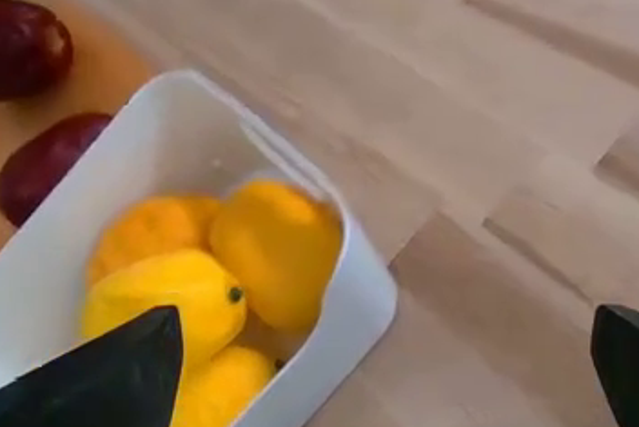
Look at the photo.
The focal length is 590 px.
- fingertips → the yellow lemons seen at (196, 297): 13 cm
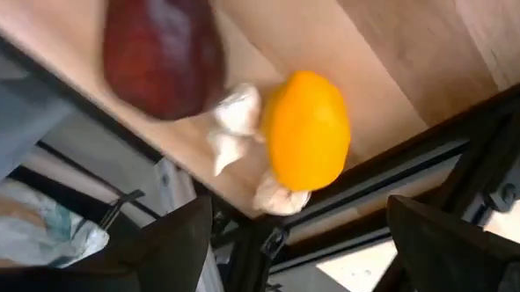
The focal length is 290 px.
- fingertips → the orange lemon: 7 cm
